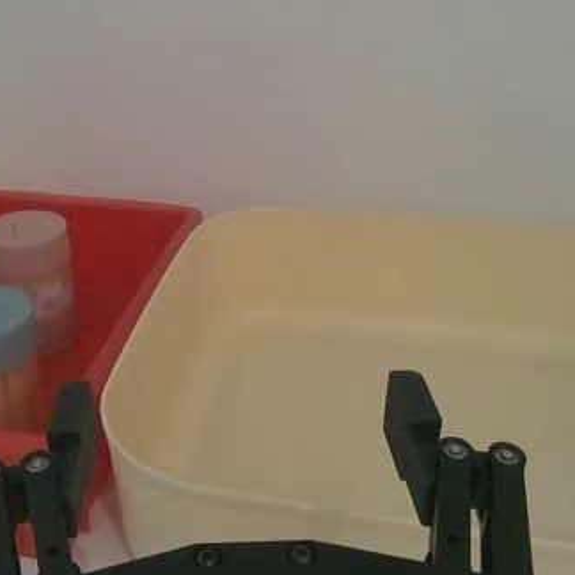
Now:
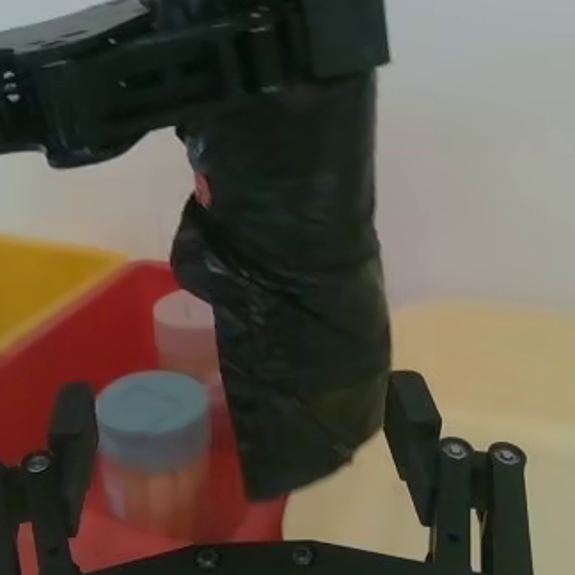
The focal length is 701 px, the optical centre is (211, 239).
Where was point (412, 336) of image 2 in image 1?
[234, 240]
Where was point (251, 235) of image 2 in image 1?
moved
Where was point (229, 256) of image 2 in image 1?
moved
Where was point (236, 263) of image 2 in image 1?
moved
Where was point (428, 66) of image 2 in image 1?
out of view
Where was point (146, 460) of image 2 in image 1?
out of view
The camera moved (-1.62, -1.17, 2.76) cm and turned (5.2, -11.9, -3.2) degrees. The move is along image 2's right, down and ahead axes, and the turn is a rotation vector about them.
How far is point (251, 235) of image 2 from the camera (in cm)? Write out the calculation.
Same point in image 1: it moved, so can't triangulate
Depth: about 17.3 cm
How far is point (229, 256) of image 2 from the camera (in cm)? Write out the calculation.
Same point in image 1: it moved, so can't triangulate
Depth: about 17.9 cm
